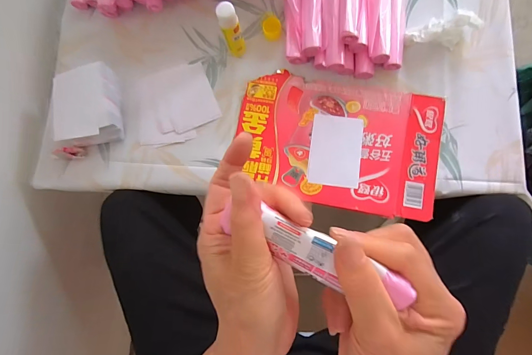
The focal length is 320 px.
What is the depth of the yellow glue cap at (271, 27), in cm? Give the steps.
Edges: (272, 13), (272, 41)
True span ≈ 4.8 cm
Span in pixels = 41 − 13 = 28 px
Distance from the camera = focal length × true span / span in pixels = 320 × 4.8 / 28 = 54.9 cm
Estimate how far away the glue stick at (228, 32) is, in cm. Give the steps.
Edges: (222, 1), (240, 57)
True span ≈ 9.3 cm
Span in pixels = √((240 − 222)² + (57 − 1)²) = 59 px
Distance from the camera = focal length × true span / span in pixels = 320 × 9.3 / 59 = 50.4 cm
